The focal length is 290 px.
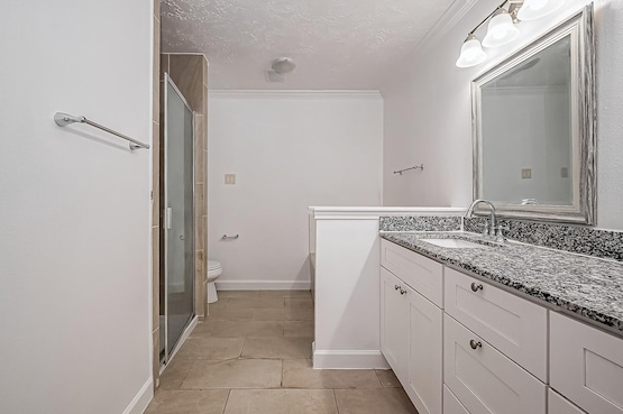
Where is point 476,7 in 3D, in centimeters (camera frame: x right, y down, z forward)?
(99, -122, 180)

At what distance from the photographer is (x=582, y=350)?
0.66 m

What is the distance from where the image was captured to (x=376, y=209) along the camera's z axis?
6.13ft

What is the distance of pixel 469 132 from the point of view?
1.93 m

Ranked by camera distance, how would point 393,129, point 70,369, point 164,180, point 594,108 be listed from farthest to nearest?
point 393,129, point 164,180, point 594,108, point 70,369

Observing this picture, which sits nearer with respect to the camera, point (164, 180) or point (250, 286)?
point (164, 180)

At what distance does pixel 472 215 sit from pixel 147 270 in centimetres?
190

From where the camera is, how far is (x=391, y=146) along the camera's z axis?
3.32 m

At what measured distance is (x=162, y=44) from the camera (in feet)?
7.57

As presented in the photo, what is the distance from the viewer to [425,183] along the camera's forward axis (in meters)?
2.52

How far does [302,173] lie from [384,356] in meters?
2.18

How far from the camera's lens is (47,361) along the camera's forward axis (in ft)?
2.81

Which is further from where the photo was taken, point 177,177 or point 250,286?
point 250,286

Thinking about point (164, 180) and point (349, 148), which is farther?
point (349, 148)

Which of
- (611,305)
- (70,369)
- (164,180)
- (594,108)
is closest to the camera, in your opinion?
(611,305)

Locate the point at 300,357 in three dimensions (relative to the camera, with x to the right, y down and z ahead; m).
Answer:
(-0.08, 1.00, 2.02)

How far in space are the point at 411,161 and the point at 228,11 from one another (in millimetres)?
1953

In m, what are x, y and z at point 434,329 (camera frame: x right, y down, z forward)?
(0.49, 0.49, 1.24)

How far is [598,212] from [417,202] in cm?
153

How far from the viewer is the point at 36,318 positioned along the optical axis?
0.81 meters

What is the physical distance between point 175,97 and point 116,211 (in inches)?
43.3

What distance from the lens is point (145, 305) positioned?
1498 millimetres

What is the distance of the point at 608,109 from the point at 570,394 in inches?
40.1
